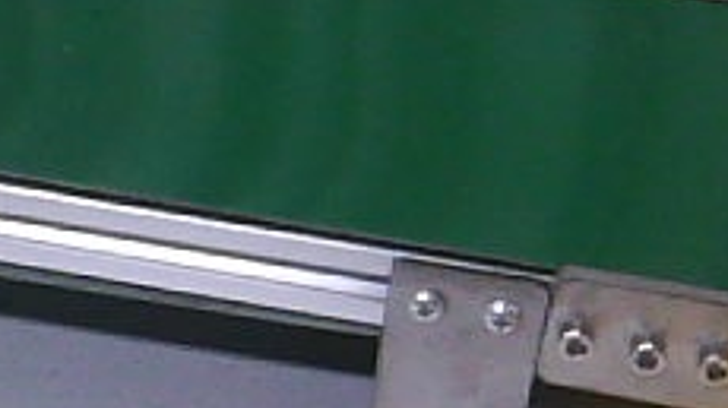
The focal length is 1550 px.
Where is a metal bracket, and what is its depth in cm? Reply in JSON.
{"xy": [463, 330], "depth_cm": 32.6}
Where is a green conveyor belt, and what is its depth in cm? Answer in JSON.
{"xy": [197, 64], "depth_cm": 38.0}
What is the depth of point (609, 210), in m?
0.34
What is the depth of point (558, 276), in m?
0.32
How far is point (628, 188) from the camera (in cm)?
35.0
